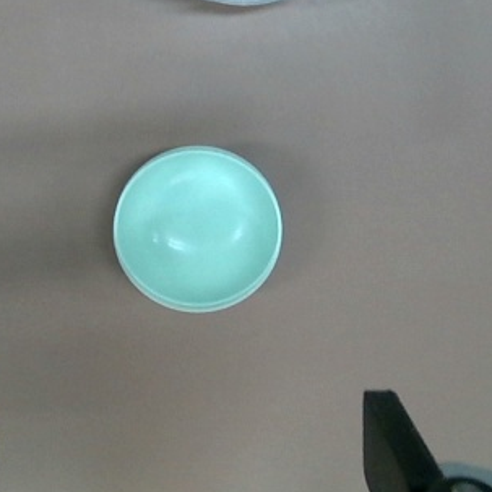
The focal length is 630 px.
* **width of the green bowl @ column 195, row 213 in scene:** 13.9 centimetres
